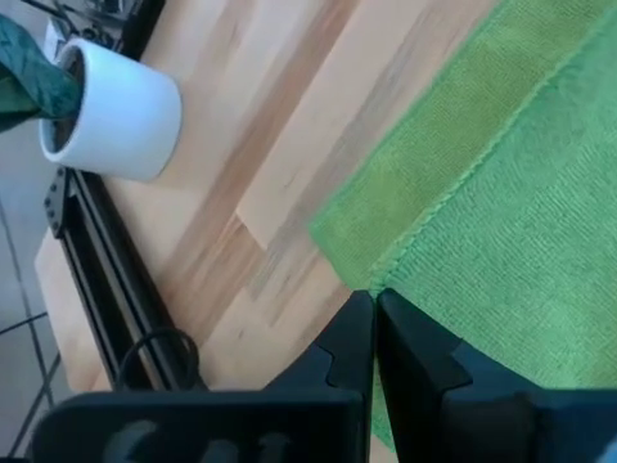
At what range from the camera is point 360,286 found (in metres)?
0.217

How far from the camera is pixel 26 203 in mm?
3381

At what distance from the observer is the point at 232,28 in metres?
0.322

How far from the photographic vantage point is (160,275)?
1.139 feet

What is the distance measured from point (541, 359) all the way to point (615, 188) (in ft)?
0.221

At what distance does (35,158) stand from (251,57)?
12.249 ft

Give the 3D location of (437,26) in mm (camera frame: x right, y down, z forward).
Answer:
(65, -103, 205)

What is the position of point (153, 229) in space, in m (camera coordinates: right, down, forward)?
(-0.132, -0.001, 0.363)

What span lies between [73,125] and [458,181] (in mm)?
283

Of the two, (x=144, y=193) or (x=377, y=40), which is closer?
(x=377, y=40)

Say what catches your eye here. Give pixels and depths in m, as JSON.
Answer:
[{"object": "white pot", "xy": [112, 109], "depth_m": 0.316}]

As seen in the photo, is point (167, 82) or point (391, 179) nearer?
point (391, 179)

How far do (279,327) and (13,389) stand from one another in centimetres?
377.6

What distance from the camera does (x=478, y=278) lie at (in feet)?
0.531

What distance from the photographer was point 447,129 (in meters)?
0.193

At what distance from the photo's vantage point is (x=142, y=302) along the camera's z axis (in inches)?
12.94

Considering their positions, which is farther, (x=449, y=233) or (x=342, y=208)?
(x=342, y=208)

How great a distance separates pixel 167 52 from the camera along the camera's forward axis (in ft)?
1.261
